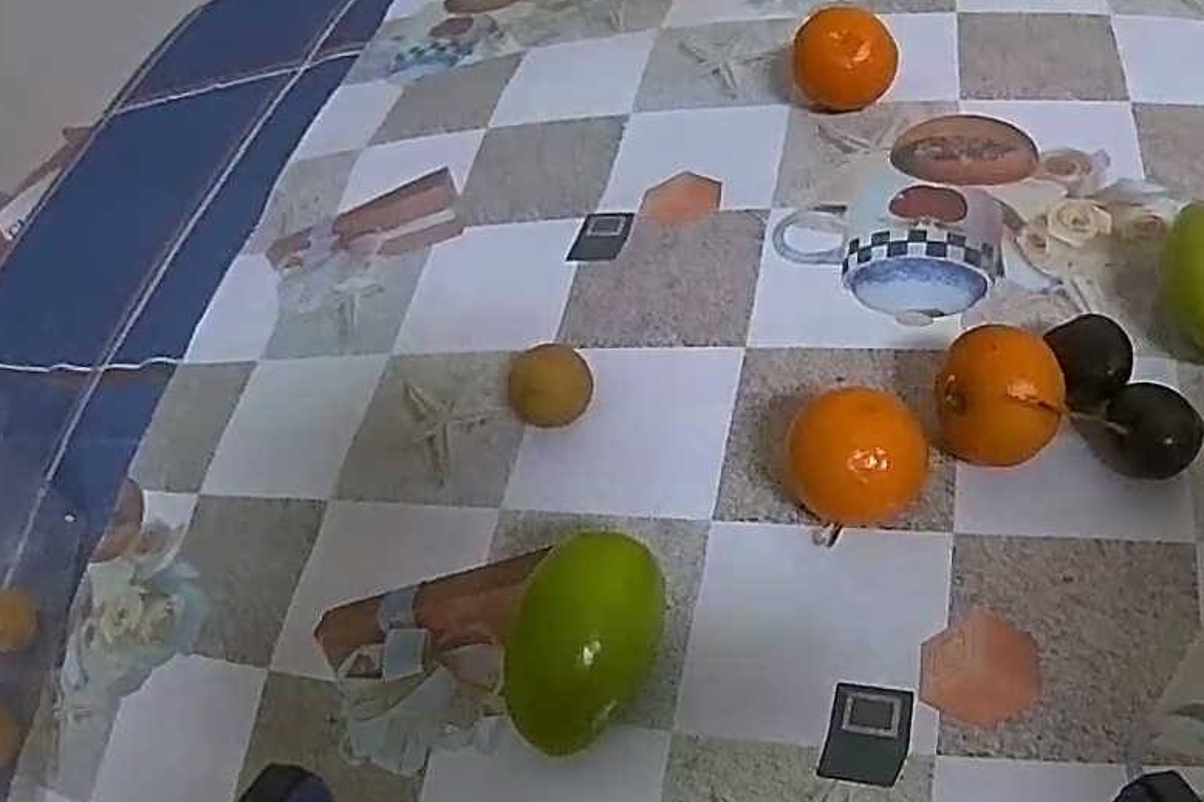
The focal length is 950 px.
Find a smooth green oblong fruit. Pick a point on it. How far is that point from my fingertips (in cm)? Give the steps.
Where the fingertips would meet: at (712, 745), depth ≈ 13.1 cm
Smooth green oblong fruit: at (588, 620), depth ≈ 22.3 cm
Ahead = object depth - fingertip depth = 22.3 - 13.1 = 9.2 cm
Right of the fingertips ≈ -2.9 cm
Down from the fingertips ≈ -0.6 cm
Straight-line distance = √(ahead² + right² + down²) = √(9.2² + (-2.9)² + (-0.6)²) = 9.7 cm
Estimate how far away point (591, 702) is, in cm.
22.2
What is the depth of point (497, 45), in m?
0.427
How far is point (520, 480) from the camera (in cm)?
28.9
